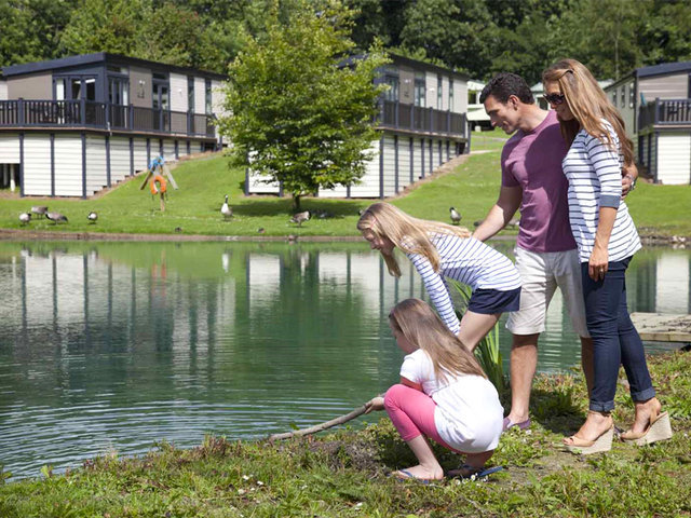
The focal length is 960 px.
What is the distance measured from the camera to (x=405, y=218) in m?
5.21

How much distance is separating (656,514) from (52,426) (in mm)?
4420

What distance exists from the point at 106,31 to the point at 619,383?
57998 mm

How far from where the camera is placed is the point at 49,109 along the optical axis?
135 feet

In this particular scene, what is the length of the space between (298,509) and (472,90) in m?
69.5

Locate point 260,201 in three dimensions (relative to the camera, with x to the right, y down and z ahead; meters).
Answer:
(-3.49, -2.38, 39.53)

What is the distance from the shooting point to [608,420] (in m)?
5.50

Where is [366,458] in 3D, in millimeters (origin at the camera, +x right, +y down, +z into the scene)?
(117, 1110, 5355)

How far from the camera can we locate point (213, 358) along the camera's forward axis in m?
9.89

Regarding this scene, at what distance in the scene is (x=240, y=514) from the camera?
439 centimetres

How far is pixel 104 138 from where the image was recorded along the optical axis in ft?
140

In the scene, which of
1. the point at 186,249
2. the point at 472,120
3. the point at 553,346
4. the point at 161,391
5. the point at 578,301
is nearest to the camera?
the point at 578,301

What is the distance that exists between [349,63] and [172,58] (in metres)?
25.2

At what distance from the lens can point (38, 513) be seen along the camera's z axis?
169 inches

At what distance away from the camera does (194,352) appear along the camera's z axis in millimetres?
10305

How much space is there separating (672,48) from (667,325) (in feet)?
200

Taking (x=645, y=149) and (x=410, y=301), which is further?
(x=645, y=149)

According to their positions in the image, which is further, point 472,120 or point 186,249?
point 472,120

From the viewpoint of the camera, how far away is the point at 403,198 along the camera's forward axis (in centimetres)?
3984

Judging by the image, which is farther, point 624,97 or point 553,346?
point 624,97

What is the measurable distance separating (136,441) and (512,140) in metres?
3.21

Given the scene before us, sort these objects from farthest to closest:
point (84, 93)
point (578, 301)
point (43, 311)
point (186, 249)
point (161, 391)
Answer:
point (84, 93)
point (186, 249)
point (43, 311)
point (161, 391)
point (578, 301)

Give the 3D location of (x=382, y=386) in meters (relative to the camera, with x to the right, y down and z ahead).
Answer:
(0.33, 1.13, 8.48)
